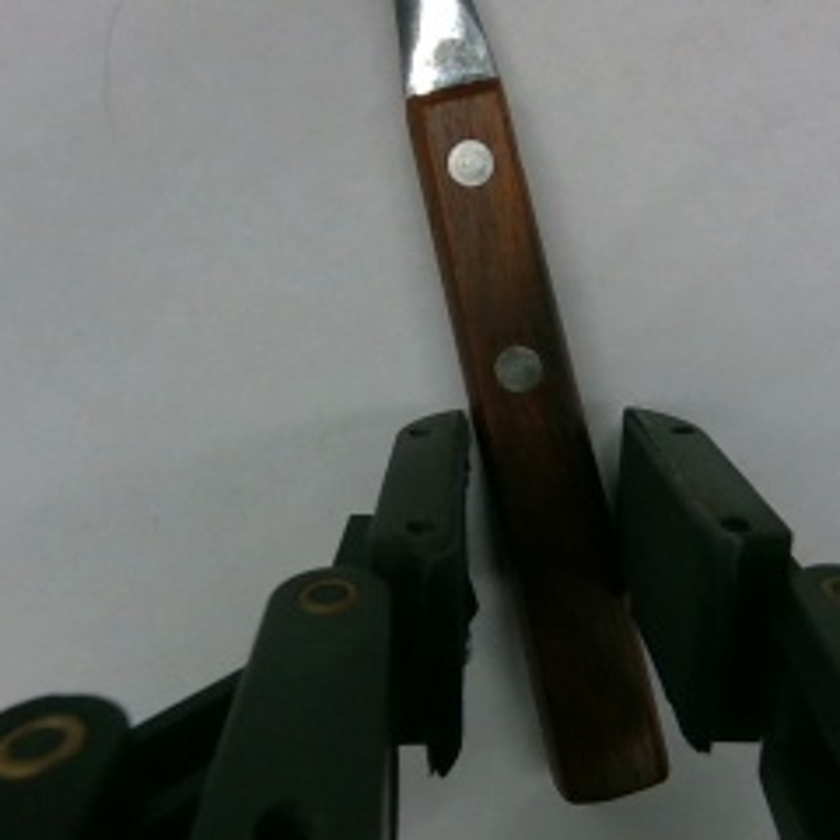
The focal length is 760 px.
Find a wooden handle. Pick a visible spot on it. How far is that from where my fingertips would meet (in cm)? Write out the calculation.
Where the fingertips would meet: at (547, 471), depth ≈ 11.4 cm
Wooden handle: at (593, 694), depth ≈ 10.1 cm
Ahead = object depth - fingertip depth = 10.1 - 11.4 = -1.3 cm
Right of the fingertips ≈ 0.5 cm
Down from the fingertips ≈ 2.9 cm
Distance = √(ahead² + right² + down²) = √((-1.3)² + 0.5² + 2.9²) = 3.2 cm
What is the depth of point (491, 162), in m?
0.10
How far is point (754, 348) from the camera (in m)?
0.11
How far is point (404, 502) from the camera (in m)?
0.07
